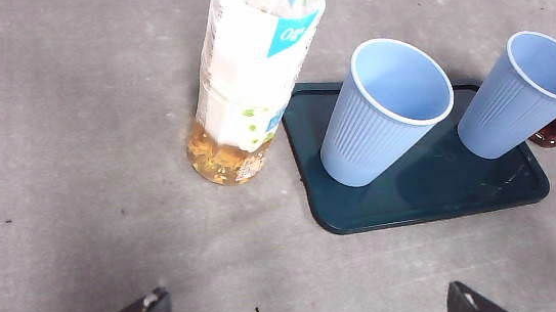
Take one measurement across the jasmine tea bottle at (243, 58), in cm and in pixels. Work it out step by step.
Actual size ≈ 6.1 cm
Endpoints: (202, 52), (300, 68)
Size in the image = √((300 - 202)² + (68 - 52)²) = 99 px
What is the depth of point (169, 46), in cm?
43.5
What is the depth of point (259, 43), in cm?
25.1
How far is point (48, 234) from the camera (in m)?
0.320
